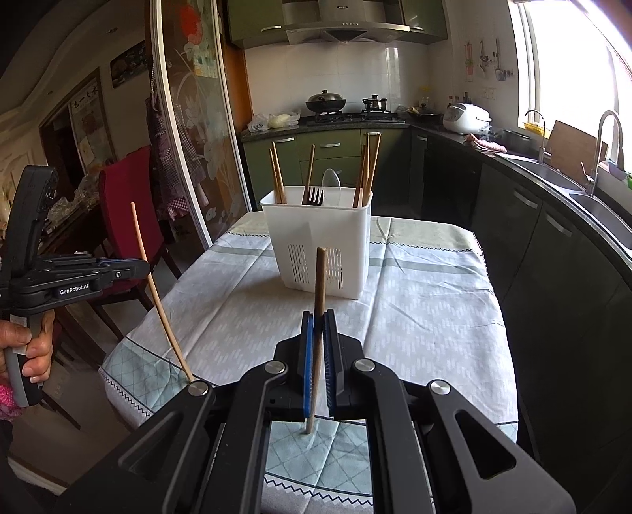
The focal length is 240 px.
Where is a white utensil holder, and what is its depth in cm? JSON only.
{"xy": [299, 229], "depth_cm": 31.5}
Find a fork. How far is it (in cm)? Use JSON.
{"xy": [315, 199], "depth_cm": 34.4}
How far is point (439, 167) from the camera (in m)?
1.247
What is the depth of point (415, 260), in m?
0.424
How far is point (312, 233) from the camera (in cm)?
31.2
